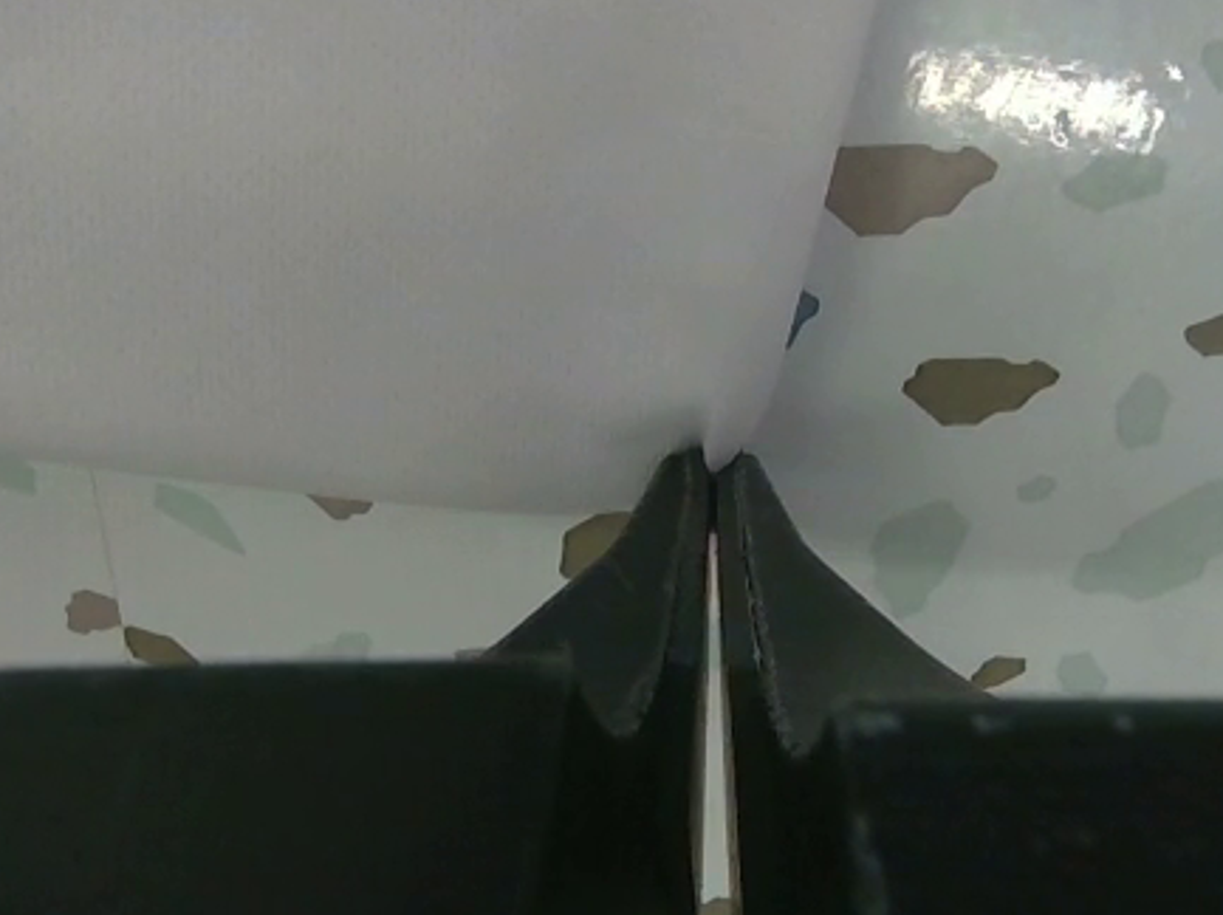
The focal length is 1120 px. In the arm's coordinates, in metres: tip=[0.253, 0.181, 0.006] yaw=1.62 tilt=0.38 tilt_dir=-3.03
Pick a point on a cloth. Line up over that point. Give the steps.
Cloth: at (334, 80)
Going straight down, the gripper lands at: (713, 472)
Gap right in the picture ≈ -0.042 m
Gap up in the picture ≈ 0.054 m
Picture right, in the arm's axes = (cos(yaw), sin(yaw)) = (cos(1.62), sin(1.62)) = (-0.049, 0.999)
Picture up, in the arm's axes = (-sin(yaw), cos(yaw)) = (-0.999, -0.049)
Move = gap right × picture right + gap up × picture up = -0.042 × (-0.049, 0.999) + 0.054 × (-0.999, -0.049) = (-0.052, -0.045) m
Goal = tip + move = (0.253, 0.181) + (-0.052, -0.045) = (0.201, 0.136) m
Distance to move = √((-0.052)² + (-0.045)²) = 0.069 m
Lined up already (within 0.02 m)? 0.069 ≥ 0.02, so no
